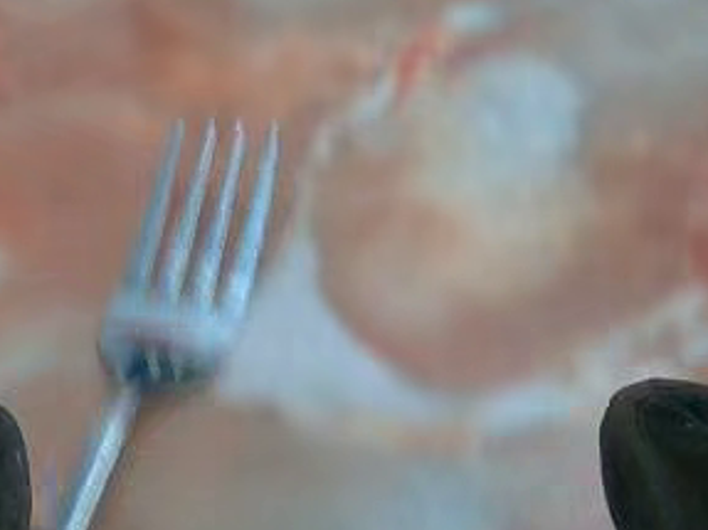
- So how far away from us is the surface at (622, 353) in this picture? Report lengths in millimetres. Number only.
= 174
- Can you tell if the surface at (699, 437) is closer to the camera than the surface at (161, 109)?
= Yes
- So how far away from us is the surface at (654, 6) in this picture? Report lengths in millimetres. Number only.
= 253
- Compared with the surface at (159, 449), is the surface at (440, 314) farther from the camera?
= Yes
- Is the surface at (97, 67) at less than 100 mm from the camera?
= No
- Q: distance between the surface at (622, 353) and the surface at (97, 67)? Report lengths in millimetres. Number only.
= 127
